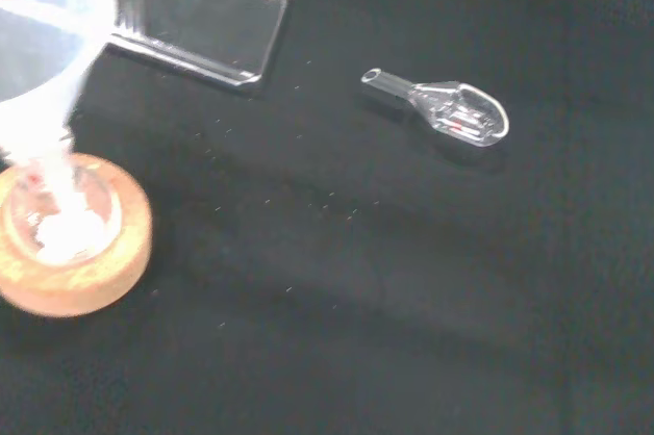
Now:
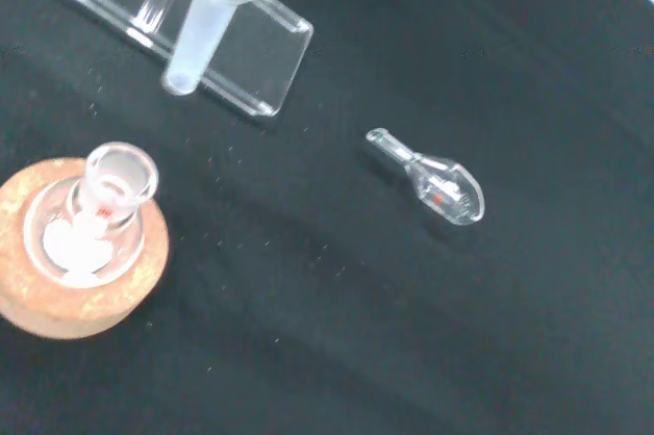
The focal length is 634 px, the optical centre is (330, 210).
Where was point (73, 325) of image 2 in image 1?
[68, 300]
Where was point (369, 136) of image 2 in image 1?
[364, 79]
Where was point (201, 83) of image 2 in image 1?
[180, 67]
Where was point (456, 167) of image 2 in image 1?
[463, 87]
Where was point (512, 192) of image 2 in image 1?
[545, 101]
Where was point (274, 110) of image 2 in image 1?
[256, 76]
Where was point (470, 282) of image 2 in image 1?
[504, 201]
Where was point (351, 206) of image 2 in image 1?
[355, 150]
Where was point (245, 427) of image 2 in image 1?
[264, 374]
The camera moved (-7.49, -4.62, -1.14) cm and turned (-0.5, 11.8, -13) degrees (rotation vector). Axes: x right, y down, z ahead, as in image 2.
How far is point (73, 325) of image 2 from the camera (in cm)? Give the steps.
In image 1: (68, 300)
Lens distortion: small
Without the rotation = (68, 300) rotated by (0.5, -11.8, 13) degrees = (-116, 220)
Disparity in x = -116 - 73 = -189 px
Pixels from centre = -116 - 330 = -446 px
Depth = (focal length * move right - pixels from centre * move ahead) / disparity = (634 * (-7.49) - (-446) * (-1.14)) / (-189) = (-4748.66 - 508.44) / (-189) = -5257.1 / (-189) = 27.8 cm
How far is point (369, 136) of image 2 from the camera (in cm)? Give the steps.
In image 1: (364, 79)
Lens distortion: small
Without the rotation = (364, 79) rotated by (0.5, -11.8, 13) degrees = (263, 69)
Disparity in x = 263 - 369 = -106 px
Pixels from centre = 263 - 330 = -67 px
Depth = (focal length * move right - pixels from centre * move ahead) / disparity = (634 * (-7.49) - (-67) * (-1.14)) / (-106) = (-4748.66 - 76.38) / (-106) = -4825.04 / (-106) = 45.5 cm
